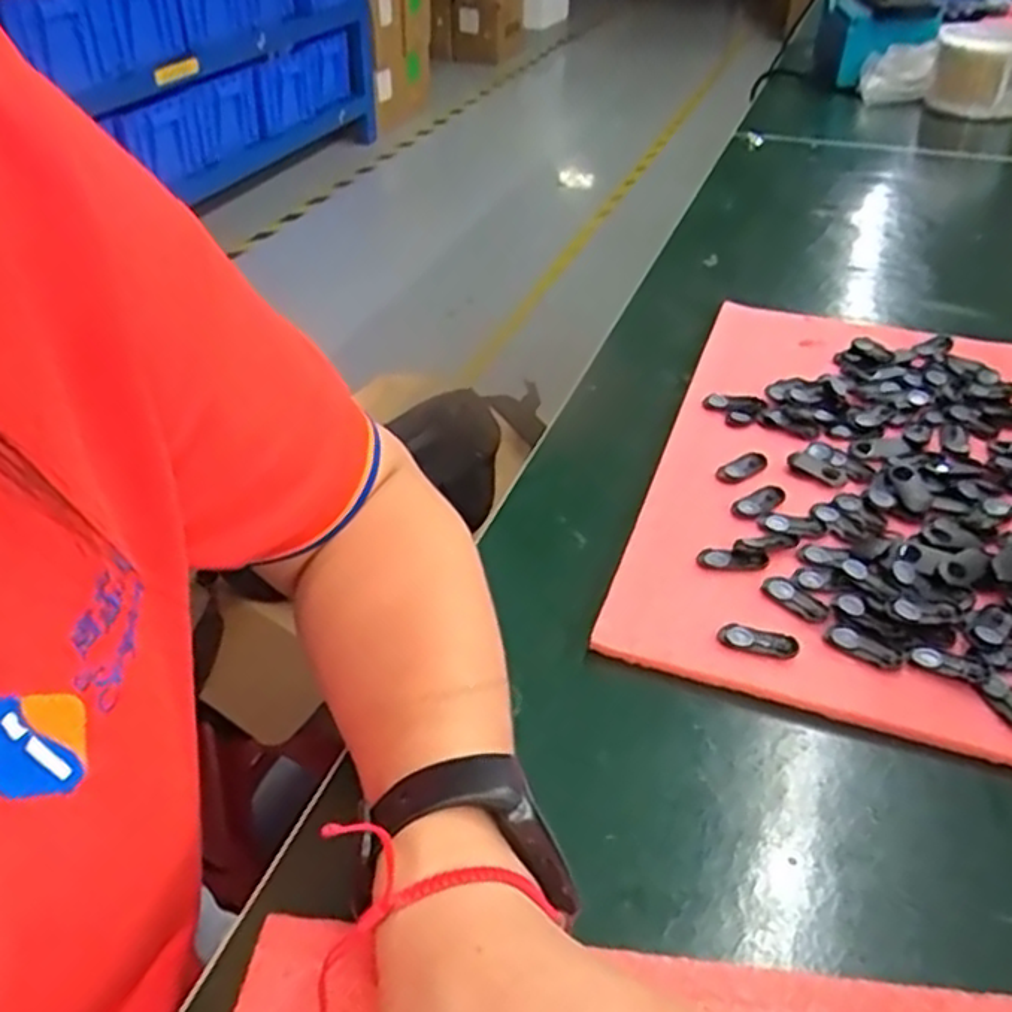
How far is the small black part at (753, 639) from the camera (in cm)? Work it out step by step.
Endpoints: (717, 633), (798, 651)
Physical size ≈ 3.4 cm
Size in pixels = sqrt((798 - 717)^2 + (651 - 633)^2) = 83 px
Focal length ≈ 890 px
Distance = focal length * physical size / size in pixels = 890 * 3.4 / 83 = 36.5 cm
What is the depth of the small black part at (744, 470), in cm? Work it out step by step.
Endpoints: (718, 480), (765, 456)
Physical size ≈ 2.7 cm
Size in pixels = sqrt((765 - 718)^2 + (480 - 456)^2) = 53 px
Distance = focal length * physical size / size in pixels = 890 * 2.7 / 53 = 45.3 cm
